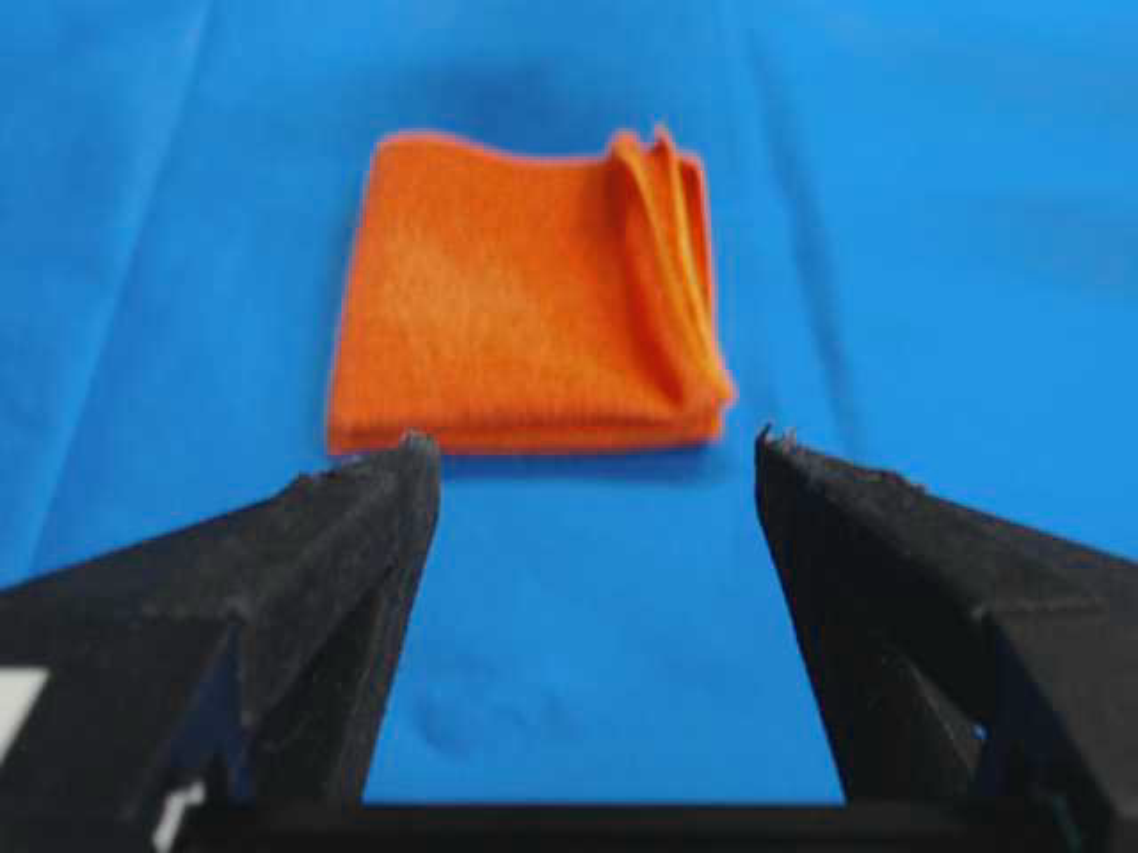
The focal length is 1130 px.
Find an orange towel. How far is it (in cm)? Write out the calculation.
Location: (530, 302)
Edge pixels: (345, 295), (711, 290)
Size in the image = √((711 − 345)² + (295 − 290)²) = 366 px
Physical size ≈ 13.9 cm
Distance from the camera = focal length × physical size ÷ size in the image = 1130 × 13.9 ÷ 366 = 42.9 cm
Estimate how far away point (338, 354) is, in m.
0.416
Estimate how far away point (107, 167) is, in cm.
50.7
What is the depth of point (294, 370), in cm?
43.3
